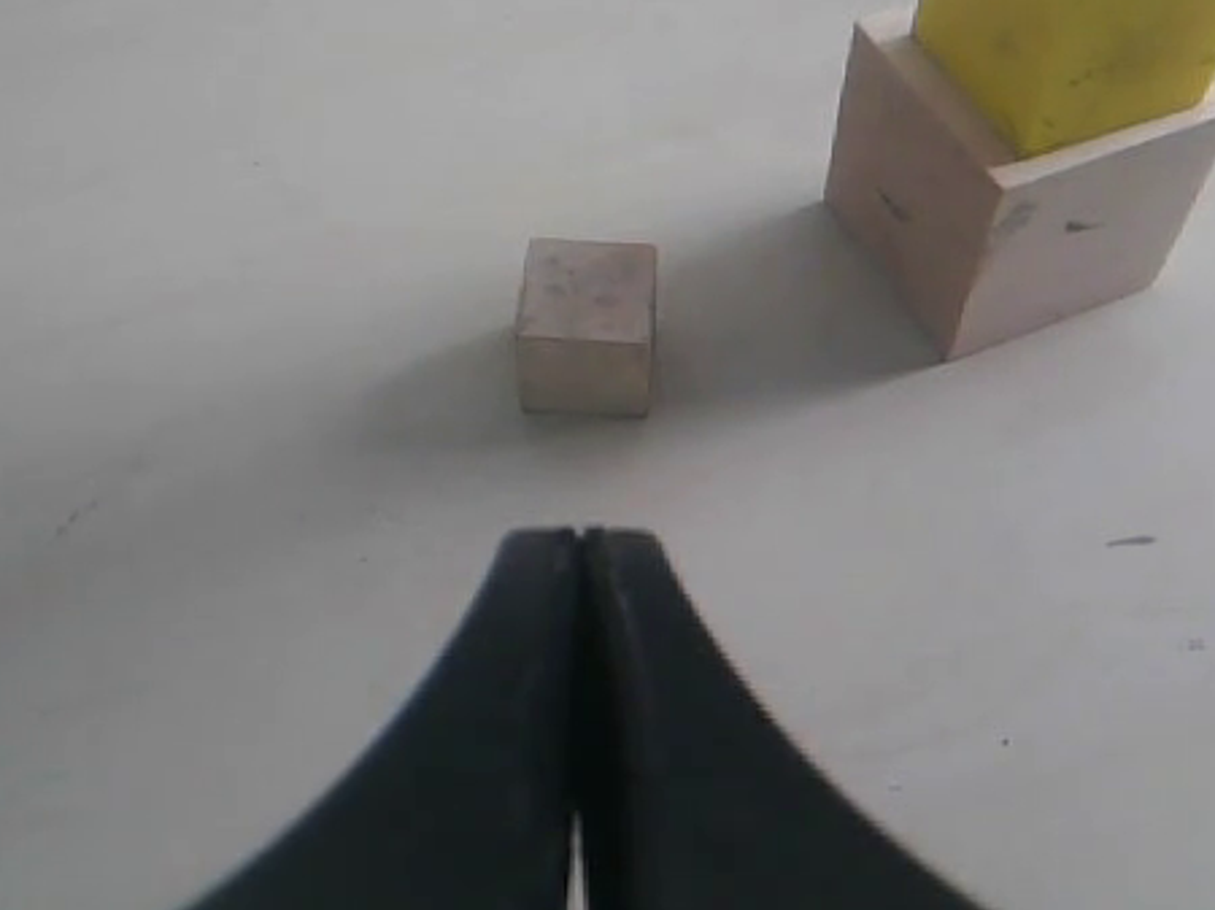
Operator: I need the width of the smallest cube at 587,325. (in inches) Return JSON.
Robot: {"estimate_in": 1.6}
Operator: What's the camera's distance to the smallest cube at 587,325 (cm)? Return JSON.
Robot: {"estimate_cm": 38.7}
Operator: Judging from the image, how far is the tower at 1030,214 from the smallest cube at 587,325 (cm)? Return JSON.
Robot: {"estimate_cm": 13.0}
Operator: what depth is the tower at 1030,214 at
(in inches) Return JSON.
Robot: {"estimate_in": 14.9}
